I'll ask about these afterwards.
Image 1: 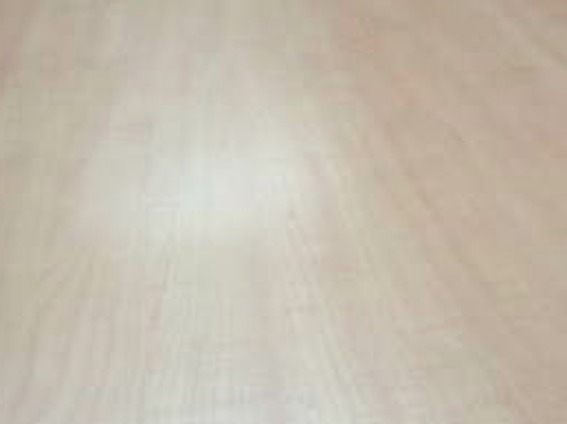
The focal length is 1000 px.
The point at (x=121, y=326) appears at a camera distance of 403 mm.
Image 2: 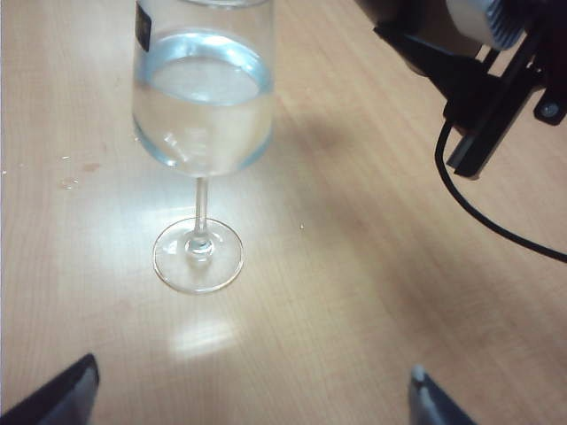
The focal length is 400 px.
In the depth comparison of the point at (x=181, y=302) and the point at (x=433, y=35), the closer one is the point at (x=433, y=35).
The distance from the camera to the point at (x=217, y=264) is 328 mm.
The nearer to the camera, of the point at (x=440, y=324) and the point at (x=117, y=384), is the point at (x=117, y=384).
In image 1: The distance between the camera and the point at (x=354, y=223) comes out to 456 mm.
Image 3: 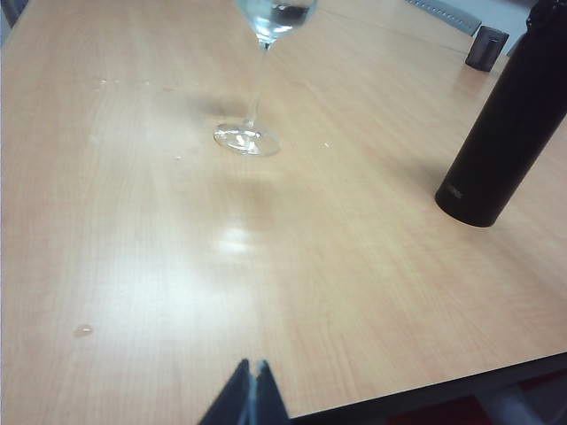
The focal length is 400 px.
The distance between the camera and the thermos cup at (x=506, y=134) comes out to 355 mm.
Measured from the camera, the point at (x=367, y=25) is 1182 mm away.
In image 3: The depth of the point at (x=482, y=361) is 267 mm.
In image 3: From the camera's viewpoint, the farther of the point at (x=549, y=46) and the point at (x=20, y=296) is the point at (x=549, y=46).
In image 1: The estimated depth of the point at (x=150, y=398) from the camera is 363 mm.
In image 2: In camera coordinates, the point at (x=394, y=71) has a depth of 587 mm.
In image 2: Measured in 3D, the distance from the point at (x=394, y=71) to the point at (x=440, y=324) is 389 mm.
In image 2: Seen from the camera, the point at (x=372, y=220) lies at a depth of 397 mm.
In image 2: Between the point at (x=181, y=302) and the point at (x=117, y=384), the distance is 67 mm.
